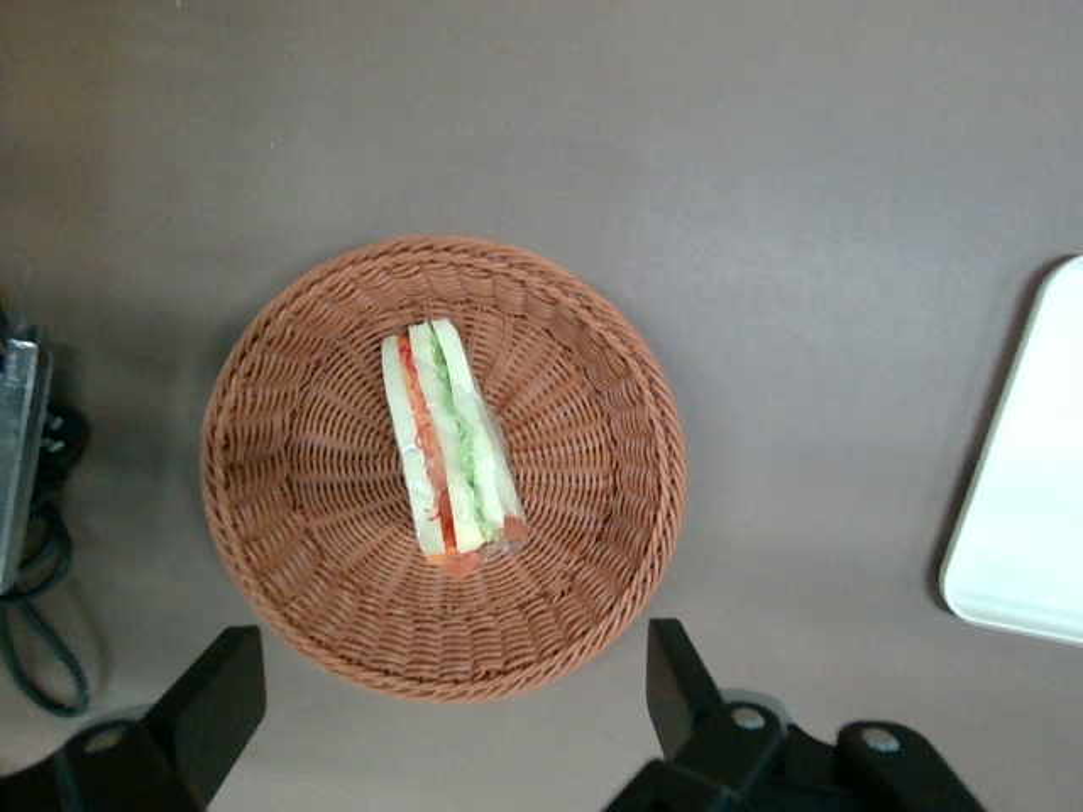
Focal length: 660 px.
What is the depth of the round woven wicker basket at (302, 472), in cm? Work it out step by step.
Physical size ≈ 29.0 cm
Opposite edges: (202, 468), (684, 468)
Size in pixels = 684 − 202 = 482 px
Depth = focal length × physical size / size in pixels = 660 × 29.0 / 482 = 39.7 cm
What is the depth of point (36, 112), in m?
0.41
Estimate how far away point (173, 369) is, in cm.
43.8
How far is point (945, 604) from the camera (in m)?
0.48
